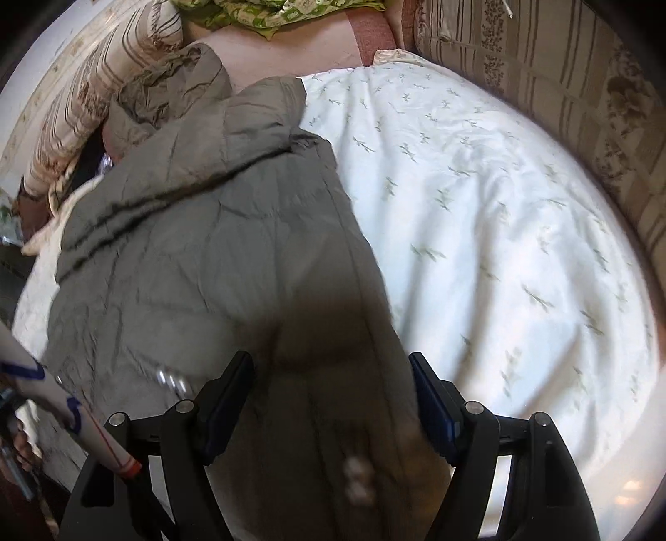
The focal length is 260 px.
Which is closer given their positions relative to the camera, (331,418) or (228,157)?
(331,418)

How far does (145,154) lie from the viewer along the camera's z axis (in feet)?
0.662

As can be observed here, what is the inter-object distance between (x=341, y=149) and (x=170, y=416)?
254mm

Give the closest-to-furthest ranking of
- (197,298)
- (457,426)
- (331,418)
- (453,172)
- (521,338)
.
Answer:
(457,426)
(331,418)
(521,338)
(197,298)
(453,172)

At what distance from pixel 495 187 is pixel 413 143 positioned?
3.72 inches

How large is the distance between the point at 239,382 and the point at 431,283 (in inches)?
4.53

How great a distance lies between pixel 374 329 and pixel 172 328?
0.397ft

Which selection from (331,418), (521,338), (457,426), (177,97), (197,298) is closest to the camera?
(457,426)

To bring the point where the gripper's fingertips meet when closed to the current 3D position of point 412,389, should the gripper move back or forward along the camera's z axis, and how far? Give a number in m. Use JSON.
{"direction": "back", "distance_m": 0.041}

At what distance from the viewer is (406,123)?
236 mm

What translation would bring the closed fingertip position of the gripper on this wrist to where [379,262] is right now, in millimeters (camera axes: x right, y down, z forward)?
(31, -51, 32)

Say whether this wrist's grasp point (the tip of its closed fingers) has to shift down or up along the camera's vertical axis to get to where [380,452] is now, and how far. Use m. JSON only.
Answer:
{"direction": "down", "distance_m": 0.022}

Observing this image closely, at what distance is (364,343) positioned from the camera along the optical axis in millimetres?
101

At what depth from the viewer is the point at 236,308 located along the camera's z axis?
135 mm

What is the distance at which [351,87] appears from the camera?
313 mm

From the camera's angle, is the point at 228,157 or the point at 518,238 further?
the point at 228,157

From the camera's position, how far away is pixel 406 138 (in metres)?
0.220

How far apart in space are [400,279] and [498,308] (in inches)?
2.43

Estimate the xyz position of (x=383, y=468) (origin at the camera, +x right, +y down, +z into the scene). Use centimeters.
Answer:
(1.9, 6.4, 7.1)

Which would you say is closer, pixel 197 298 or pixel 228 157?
pixel 197 298

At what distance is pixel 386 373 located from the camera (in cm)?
9.2

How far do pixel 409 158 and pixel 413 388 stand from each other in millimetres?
194

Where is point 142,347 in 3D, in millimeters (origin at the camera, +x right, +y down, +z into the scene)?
(-126, 42, 135)

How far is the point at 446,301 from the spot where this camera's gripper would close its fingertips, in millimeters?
71

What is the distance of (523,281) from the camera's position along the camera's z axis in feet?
0.410

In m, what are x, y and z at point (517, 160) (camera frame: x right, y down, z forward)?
(0.184, -0.123, 0.177)

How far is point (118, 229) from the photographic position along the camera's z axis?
0.210 meters
